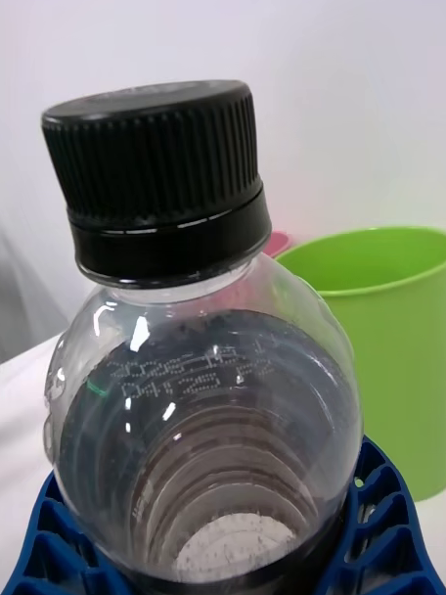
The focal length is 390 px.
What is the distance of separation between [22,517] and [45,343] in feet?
1.949

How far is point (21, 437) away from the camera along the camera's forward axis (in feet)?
2.000

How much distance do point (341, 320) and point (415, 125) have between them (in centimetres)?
20.9

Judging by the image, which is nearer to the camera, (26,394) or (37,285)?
(26,394)

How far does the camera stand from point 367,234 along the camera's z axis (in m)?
0.396

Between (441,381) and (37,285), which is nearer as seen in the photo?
(441,381)

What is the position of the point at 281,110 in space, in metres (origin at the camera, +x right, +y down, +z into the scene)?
(0.066, -0.213, 0.437)

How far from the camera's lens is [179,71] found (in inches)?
20.08

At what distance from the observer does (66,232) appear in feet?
3.217

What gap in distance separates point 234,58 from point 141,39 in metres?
0.172

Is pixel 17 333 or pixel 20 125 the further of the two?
pixel 17 333

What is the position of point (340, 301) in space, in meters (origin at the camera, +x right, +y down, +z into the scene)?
(0.085, 0.003, 0.278)

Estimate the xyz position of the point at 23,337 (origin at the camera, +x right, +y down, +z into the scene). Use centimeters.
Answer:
(-93.5, 18.6, 178.8)

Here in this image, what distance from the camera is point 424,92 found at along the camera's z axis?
1.108 feet

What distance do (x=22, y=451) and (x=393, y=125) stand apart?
2.126ft

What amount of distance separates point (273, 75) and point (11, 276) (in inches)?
55.13

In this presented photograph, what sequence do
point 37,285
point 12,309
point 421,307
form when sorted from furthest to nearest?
point 12,309 → point 37,285 → point 421,307

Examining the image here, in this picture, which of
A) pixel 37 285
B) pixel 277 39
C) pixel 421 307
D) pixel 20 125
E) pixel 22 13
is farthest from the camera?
pixel 37 285

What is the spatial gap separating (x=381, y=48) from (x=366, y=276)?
213mm

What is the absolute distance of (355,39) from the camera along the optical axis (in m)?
0.356

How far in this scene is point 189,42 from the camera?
48.1 cm

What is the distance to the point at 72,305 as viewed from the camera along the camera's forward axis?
1.172m

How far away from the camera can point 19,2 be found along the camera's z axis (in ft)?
2.267
